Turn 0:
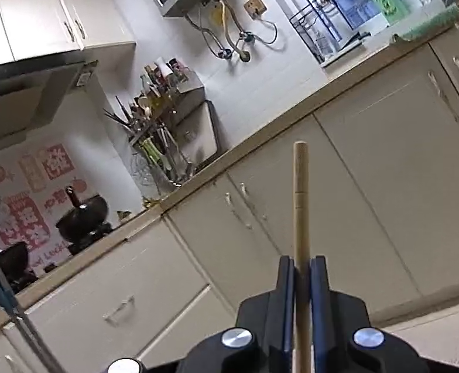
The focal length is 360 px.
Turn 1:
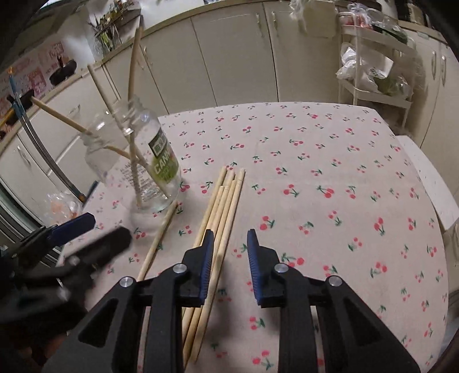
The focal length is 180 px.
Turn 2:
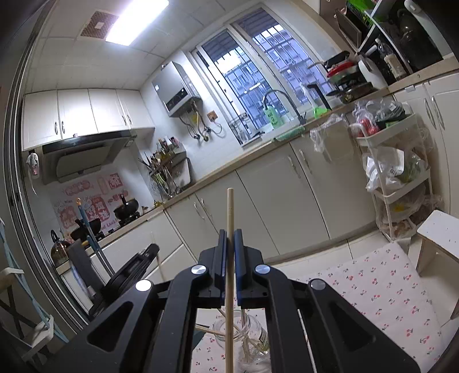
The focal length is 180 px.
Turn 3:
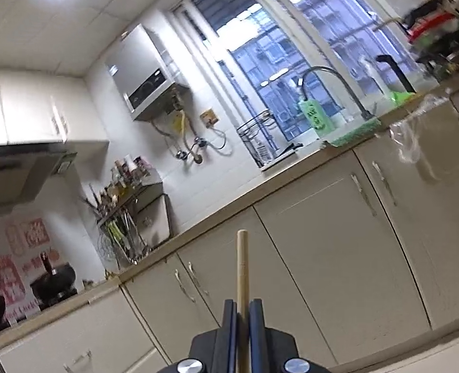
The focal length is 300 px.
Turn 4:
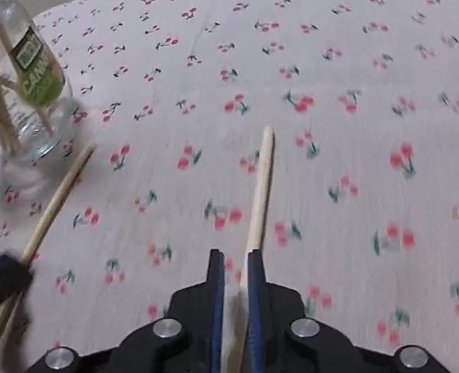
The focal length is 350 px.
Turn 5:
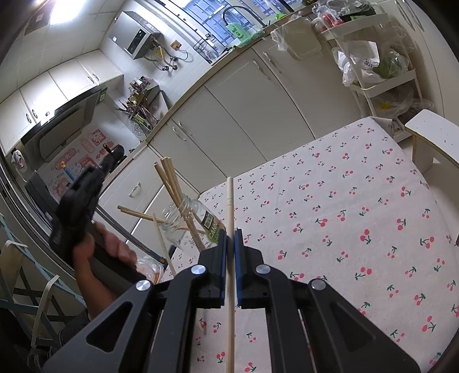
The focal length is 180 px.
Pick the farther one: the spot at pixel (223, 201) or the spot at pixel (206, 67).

The spot at pixel (206, 67) is the farther one.

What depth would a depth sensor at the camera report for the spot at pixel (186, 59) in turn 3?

1.68 meters from the camera.

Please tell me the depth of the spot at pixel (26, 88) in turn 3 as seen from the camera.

Roughly 1.51 meters.

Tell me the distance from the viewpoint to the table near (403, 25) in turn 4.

0.20 meters, roughly.

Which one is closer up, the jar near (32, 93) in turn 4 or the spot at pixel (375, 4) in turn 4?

The jar near (32, 93) in turn 4 is closer to the camera.

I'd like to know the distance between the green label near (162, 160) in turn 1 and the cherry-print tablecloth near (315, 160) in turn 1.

The distance is about 0.17 meters.

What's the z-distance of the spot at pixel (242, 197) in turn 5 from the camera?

Somewhere near 0.39 meters.

